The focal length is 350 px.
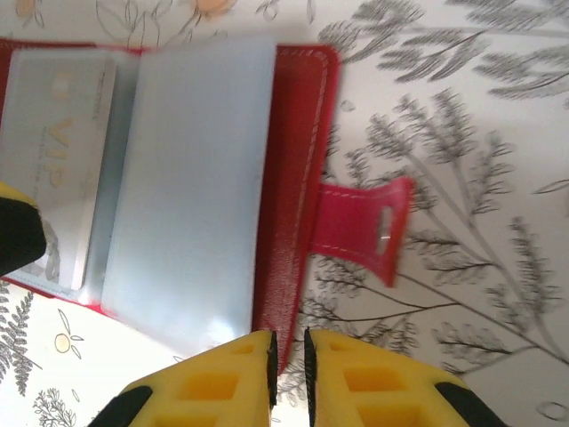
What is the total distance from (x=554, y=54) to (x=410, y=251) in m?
0.064

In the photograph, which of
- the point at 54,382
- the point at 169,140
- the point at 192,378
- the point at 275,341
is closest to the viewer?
the point at 192,378

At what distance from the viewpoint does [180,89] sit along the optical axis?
114 millimetres

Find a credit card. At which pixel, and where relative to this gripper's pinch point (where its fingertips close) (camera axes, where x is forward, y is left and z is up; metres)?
(58, 169), offset (0.041, 0.090, 0.053)

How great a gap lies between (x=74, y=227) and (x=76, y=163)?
0.080ft

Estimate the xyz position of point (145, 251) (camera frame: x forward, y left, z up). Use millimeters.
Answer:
(119, 49, -13)

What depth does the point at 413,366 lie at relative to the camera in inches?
2.71

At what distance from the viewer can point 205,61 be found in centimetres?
11.0

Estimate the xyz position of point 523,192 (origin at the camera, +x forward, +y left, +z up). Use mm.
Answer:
(91, -62, 5)

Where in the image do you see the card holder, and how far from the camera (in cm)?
(293, 178), 10.9 cm

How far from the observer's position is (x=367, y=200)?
0.104 metres

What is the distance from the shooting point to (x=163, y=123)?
11.7 cm

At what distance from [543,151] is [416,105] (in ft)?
0.115

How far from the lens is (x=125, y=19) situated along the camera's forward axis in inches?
5.55

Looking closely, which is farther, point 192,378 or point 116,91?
point 116,91

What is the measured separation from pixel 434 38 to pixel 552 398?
0.101 m

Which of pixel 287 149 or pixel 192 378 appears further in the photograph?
pixel 287 149

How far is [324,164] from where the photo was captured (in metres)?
0.109

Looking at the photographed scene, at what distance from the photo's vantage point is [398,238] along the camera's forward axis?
101mm
